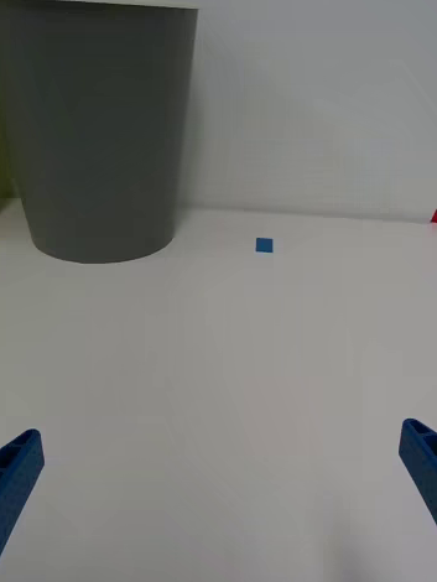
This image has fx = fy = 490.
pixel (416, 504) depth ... 258 mm.
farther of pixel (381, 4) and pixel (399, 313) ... Pixel (381, 4).
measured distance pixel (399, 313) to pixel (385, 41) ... 310 mm.
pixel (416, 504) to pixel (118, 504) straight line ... 159 mm.
